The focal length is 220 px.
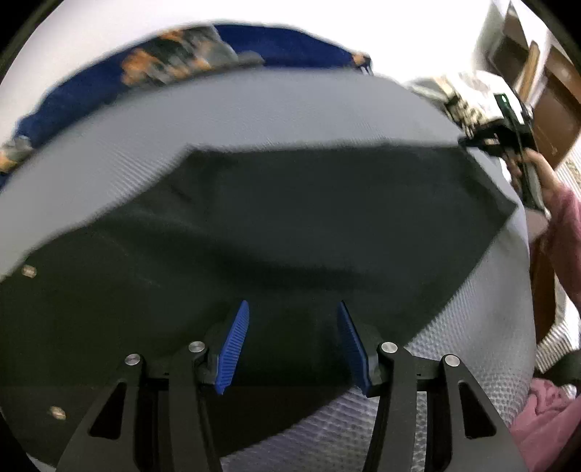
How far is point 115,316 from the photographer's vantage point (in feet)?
0.367

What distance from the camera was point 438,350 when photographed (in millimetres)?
135

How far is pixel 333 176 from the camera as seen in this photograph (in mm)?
216

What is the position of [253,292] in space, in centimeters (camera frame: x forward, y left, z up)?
(13.9, 2.3, -3.0)

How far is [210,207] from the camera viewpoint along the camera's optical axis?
0.171 meters

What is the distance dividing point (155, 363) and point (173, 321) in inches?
2.22

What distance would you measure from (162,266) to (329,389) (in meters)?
0.135

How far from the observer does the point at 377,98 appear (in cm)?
37.6

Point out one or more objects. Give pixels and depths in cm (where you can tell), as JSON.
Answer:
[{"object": "grey textured mattress", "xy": [254, 116], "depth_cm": 25.5}, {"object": "pink sleeve", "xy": [566, 232]}, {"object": "black pants", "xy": [272, 232], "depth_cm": 16.8}]

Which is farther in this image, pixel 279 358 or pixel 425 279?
pixel 425 279

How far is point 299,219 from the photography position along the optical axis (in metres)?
0.180

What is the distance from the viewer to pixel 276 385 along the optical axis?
0.109 meters

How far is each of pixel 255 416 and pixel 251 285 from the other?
83mm

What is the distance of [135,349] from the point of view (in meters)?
0.105

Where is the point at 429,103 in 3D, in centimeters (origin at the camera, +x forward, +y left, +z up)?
(47.2, -41.9, 42.4)

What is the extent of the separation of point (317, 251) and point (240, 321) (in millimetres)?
82

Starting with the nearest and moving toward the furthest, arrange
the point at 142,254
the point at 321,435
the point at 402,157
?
the point at 321,435 → the point at 142,254 → the point at 402,157

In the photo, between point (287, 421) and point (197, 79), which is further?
point (197, 79)
